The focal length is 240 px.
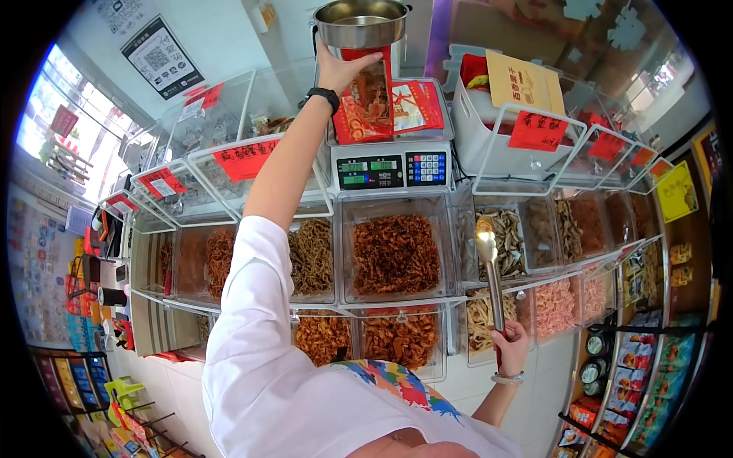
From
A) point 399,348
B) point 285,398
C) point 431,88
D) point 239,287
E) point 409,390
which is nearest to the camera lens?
point 285,398

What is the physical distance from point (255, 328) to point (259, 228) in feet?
0.40

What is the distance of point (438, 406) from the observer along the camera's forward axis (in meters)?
0.26

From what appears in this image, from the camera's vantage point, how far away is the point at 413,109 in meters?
0.58

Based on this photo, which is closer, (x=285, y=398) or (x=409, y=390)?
(x=285, y=398)

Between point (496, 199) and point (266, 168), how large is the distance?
0.77m

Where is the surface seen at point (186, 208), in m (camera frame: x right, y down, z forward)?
(-0.678, -0.061, 0.681)

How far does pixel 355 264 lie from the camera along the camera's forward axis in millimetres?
678

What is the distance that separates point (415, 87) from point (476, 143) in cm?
24.7

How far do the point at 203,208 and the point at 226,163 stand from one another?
0.41 m

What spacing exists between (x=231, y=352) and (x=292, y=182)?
0.23 meters

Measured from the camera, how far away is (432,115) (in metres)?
0.57

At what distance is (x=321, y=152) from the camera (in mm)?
634

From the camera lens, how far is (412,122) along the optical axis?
568 mm

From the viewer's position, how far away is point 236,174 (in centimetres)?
44.7

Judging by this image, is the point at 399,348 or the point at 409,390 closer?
the point at 409,390

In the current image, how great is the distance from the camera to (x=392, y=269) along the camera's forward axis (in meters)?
0.70

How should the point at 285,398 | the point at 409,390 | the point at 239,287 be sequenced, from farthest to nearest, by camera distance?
1. the point at 409,390
2. the point at 239,287
3. the point at 285,398

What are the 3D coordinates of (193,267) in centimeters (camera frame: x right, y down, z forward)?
(-65.7, 16.1, 69.6)

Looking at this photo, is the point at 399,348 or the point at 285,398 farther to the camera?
the point at 399,348

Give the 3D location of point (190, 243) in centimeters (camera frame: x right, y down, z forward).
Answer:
(-71.9, 7.4, 75.2)

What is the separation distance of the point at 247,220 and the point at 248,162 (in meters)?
0.21

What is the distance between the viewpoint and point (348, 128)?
57.5 centimetres
